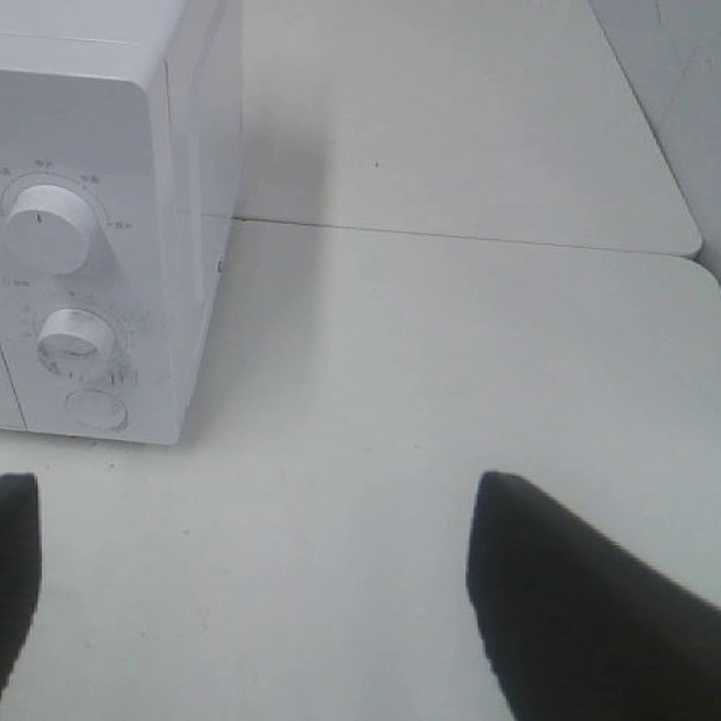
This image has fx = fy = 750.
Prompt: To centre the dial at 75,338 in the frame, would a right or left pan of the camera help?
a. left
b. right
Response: a.

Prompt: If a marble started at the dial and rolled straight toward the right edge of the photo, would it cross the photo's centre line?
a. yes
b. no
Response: a.

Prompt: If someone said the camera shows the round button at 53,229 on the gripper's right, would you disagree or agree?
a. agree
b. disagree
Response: b.

